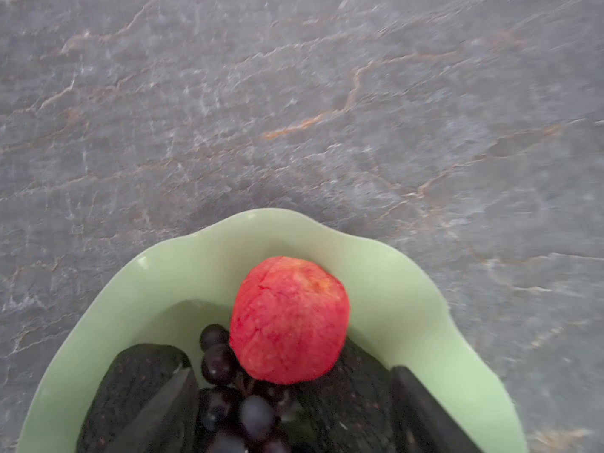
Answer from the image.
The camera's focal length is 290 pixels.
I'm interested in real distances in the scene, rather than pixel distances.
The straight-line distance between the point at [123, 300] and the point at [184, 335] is 4.3 cm.
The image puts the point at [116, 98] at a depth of 26.4 cm.
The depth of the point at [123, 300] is 14.9 cm.
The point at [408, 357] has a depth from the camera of 15.8 cm.
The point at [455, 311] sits 20.6 cm from the camera.
